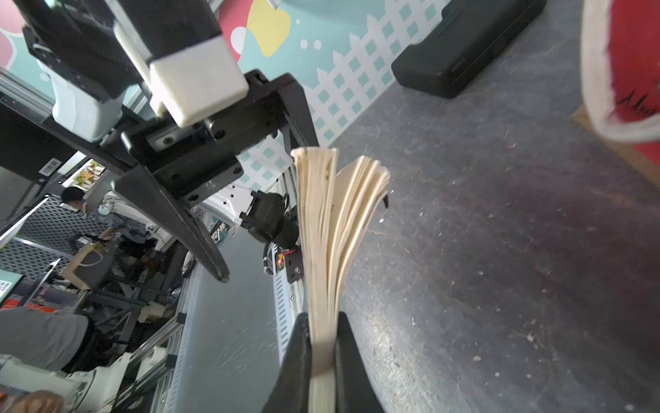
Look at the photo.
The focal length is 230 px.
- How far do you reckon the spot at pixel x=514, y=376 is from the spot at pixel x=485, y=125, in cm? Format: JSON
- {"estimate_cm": 33.4}
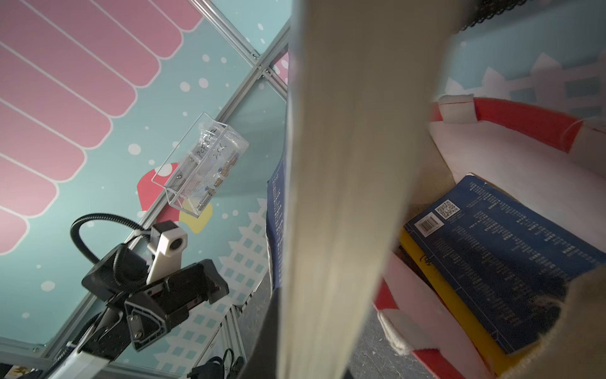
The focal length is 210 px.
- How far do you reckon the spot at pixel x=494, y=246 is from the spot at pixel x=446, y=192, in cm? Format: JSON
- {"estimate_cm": 12.4}
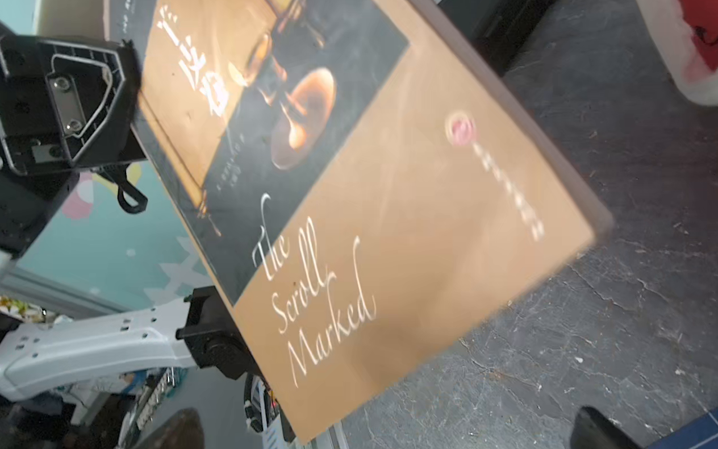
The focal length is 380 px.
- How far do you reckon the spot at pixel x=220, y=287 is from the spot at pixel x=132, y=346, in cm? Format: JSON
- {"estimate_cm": 32.9}
